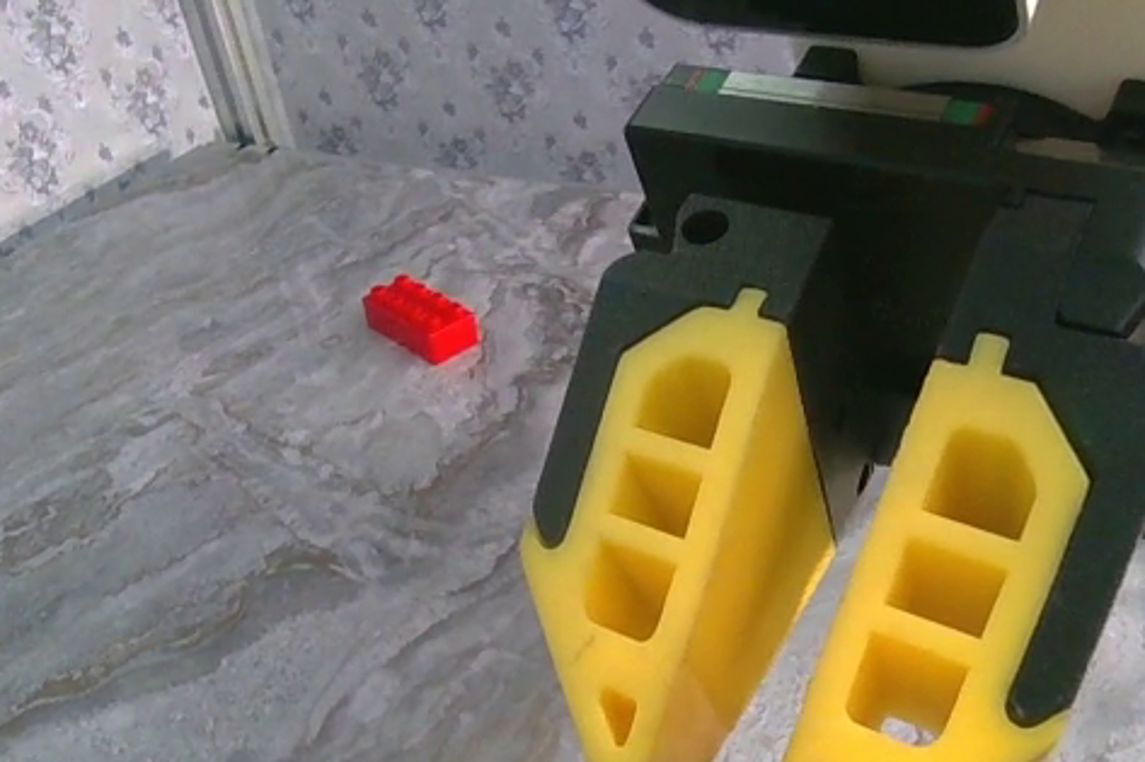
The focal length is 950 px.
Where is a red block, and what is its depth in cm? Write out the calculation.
Location: (422, 318)
Endpoints: (372, 288), (473, 350)
Apparent span = sqrt((473 - 372)^2 + (350 - 288)^2) = 119 px
True span ≈ 6.9 cm
Depth = focal length * true span / apparent span = 950 * 6.9 / 119 = 55.1 cm
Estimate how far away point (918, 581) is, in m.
0.106
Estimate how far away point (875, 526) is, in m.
0.103
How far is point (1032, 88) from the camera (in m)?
0.120
